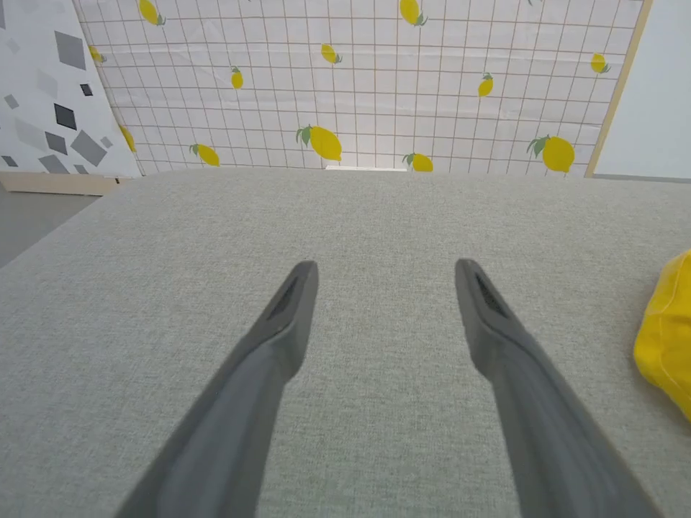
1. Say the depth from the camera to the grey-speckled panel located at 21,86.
95.8 cm.
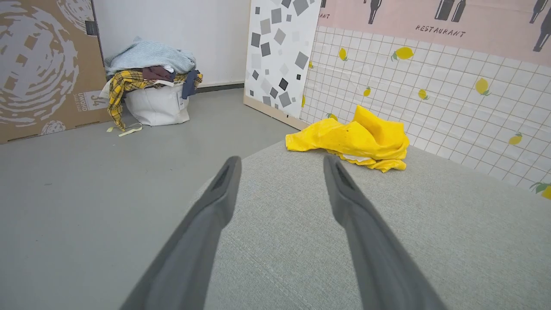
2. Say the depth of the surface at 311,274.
23.5 cm.
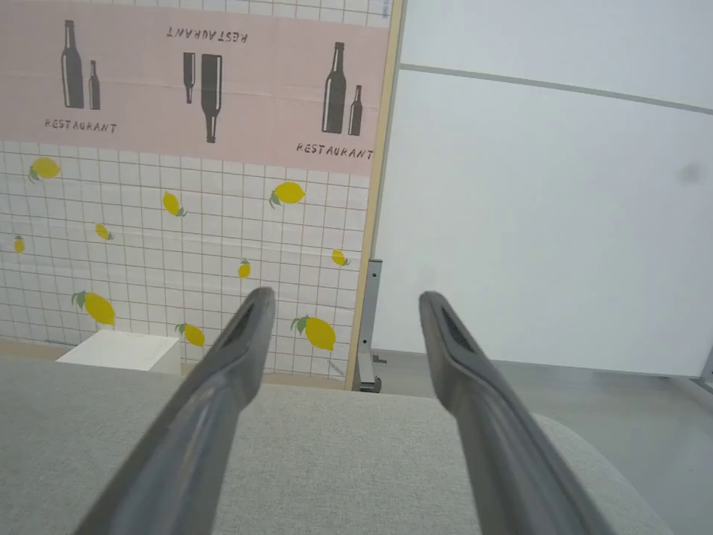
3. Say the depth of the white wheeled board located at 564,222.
108.0 cm.
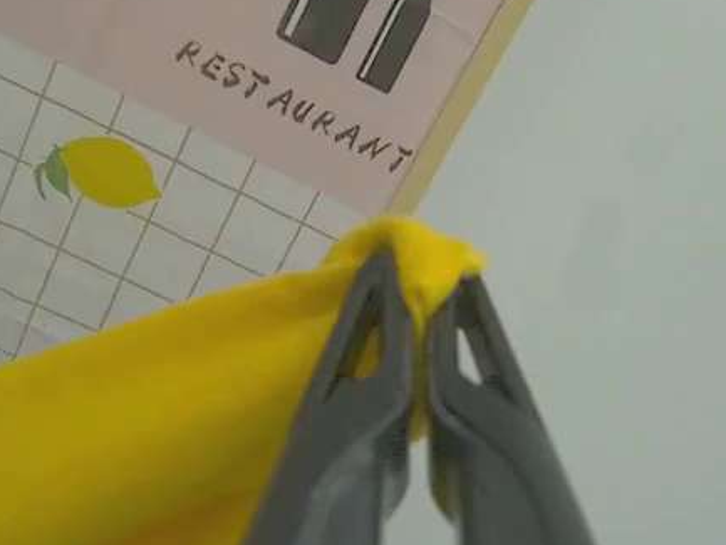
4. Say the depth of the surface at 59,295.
63.4 cm.
